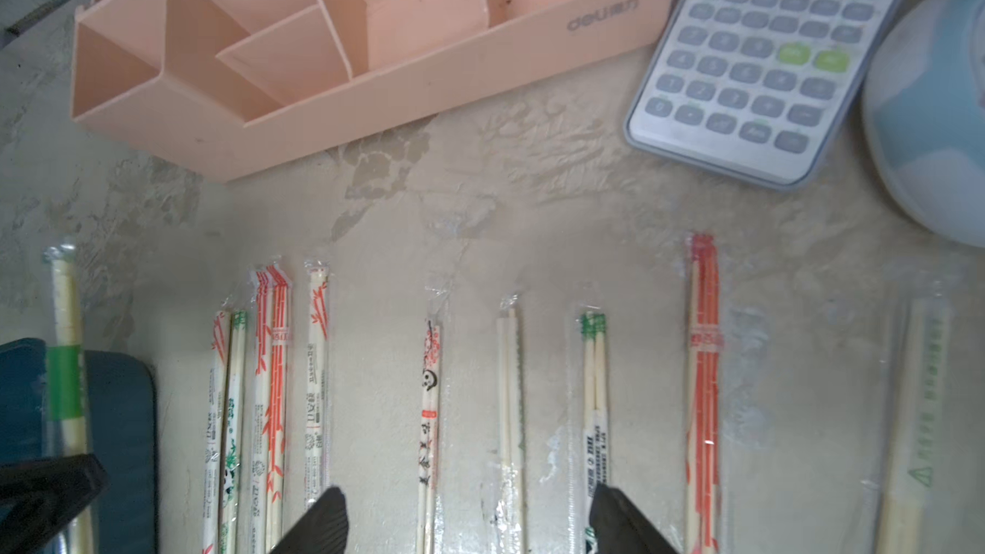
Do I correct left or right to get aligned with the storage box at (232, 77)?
left

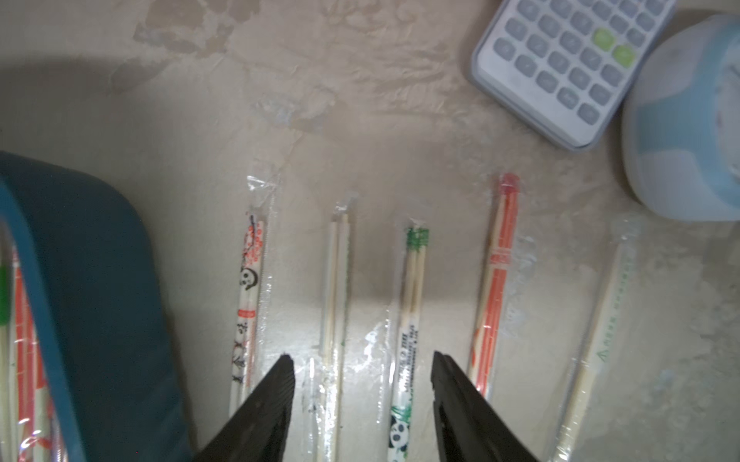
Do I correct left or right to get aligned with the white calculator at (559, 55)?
right

